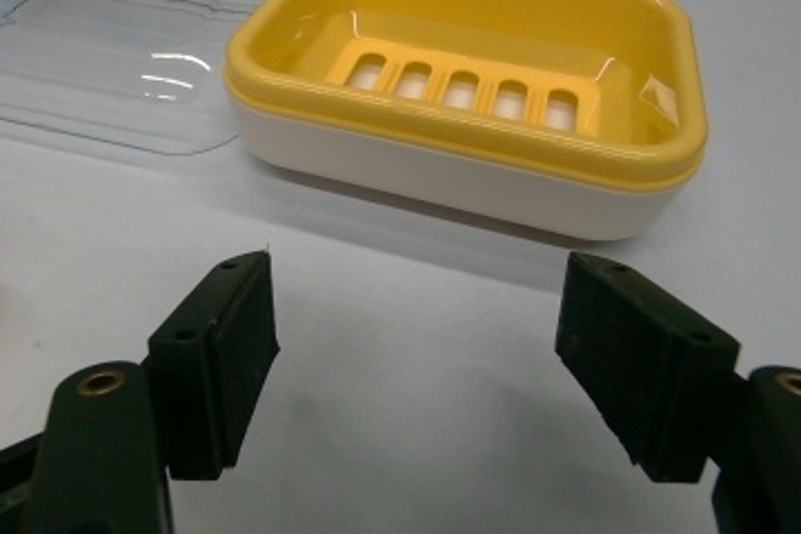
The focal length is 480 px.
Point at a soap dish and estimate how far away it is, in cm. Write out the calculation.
Position in the image: (472, 123)
Edge pixels: (239, 120), (708, 120)
Size in pixels = 708 − 239 = 469 px
Real size ≈ 12.2 cm
Distance from the camera = focal length × real size ÷ size in pixels = 480 × 12.2 ÷ 469 = 12.5 cm
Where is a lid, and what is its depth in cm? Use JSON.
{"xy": [81, 78], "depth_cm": 18.5}
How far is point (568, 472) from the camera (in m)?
0.106
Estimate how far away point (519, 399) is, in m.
0.115
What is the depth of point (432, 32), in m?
0.180
